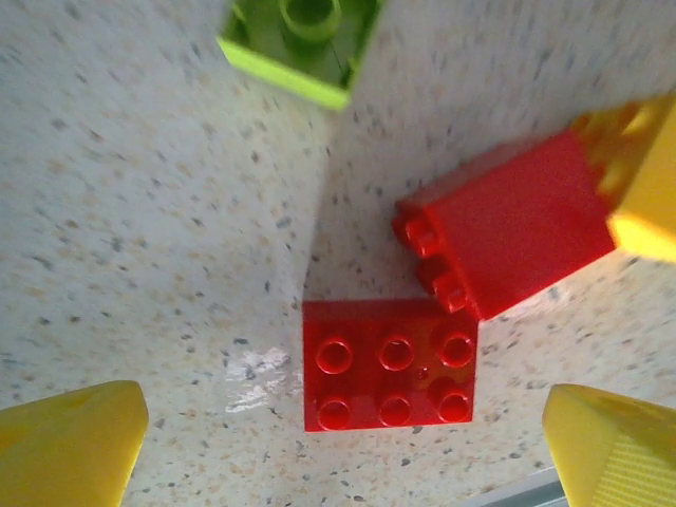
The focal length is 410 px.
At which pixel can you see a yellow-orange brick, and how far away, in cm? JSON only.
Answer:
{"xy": [644, 180], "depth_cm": 9.6}

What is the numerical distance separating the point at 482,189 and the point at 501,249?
0.015 m

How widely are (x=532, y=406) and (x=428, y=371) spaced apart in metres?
0.055

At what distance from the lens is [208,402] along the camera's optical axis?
4.99 inches

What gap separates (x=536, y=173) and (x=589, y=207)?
0.016m

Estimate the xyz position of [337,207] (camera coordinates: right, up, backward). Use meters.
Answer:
(0.000, 0.013, -0.121)

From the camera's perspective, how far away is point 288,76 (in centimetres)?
9.7

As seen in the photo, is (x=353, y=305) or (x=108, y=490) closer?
(x=108, y=490)

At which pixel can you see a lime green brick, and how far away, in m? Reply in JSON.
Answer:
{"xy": [301, 42], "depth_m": 0.094}

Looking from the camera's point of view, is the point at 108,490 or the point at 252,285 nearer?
the point at 108,490

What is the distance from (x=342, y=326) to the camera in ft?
0.350

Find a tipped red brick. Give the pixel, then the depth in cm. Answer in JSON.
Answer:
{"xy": [507, 238], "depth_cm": 9.5}

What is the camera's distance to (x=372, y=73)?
0.379 ft

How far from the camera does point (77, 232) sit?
0.114 meters

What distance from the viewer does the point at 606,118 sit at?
0.109 meters

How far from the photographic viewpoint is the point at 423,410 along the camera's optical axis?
111 millimetres

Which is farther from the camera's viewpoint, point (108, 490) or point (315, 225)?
point (315, 225)

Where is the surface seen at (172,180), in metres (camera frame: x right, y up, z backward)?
(-0.046, 0.020, -0.115)

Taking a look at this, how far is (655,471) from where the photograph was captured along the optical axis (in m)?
0.062

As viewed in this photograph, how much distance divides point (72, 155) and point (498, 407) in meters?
0.151
